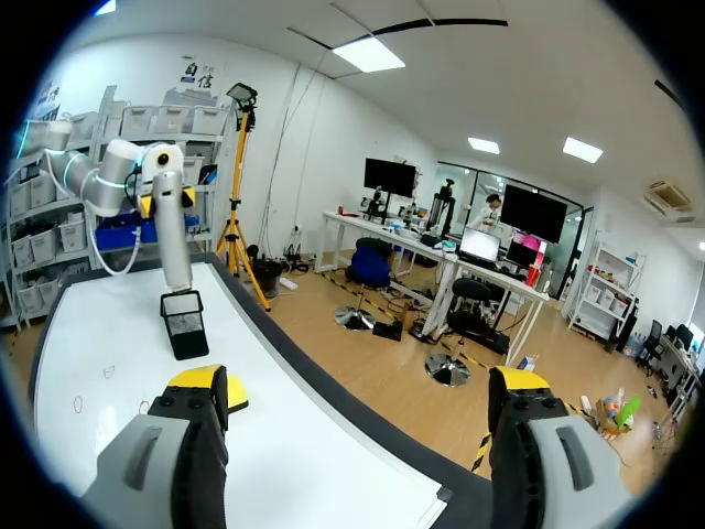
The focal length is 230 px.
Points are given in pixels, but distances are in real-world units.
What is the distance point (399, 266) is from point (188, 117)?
3114 millimetres

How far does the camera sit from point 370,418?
1.011ft

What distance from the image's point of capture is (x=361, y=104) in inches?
116.75

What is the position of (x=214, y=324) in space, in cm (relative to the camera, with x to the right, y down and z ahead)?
(-30.9, 11.7, 42.0)

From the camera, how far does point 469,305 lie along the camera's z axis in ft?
7.919

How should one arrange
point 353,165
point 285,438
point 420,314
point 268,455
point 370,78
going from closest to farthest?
point 268,455 → point 285,438 → point 420,314 → point 370,78 → point 353,165

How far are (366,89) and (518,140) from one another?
8.541 feet

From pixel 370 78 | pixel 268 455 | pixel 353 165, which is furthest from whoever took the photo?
pixel 353 165

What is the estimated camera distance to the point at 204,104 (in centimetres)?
137.1

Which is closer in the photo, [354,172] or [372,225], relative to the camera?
[372,225]

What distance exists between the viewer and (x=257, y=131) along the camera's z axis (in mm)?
2066

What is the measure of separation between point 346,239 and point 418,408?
2925 millimetres

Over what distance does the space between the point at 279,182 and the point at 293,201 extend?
33.1 centimetres

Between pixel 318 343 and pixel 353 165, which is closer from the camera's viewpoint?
pixel 318 343

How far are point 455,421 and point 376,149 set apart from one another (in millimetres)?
3861

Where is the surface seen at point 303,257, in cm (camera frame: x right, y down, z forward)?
(-76.1, -17.3, 316.6)

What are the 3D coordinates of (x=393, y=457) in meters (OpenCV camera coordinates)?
(0.049, 0.258, 0.239)

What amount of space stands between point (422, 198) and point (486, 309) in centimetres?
359.6

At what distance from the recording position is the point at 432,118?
10.643 feet

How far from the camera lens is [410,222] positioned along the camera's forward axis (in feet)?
9.030

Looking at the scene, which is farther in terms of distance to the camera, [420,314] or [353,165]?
[353,165]

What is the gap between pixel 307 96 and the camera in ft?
7.544

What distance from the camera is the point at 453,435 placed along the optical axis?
0.989m
